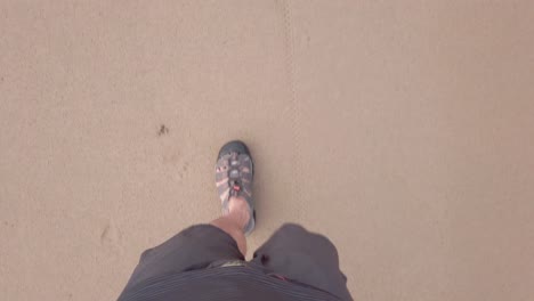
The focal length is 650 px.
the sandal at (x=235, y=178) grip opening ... 0.11 m.
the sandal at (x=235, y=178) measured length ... 0.28 m.
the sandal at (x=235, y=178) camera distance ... 1.90 m.
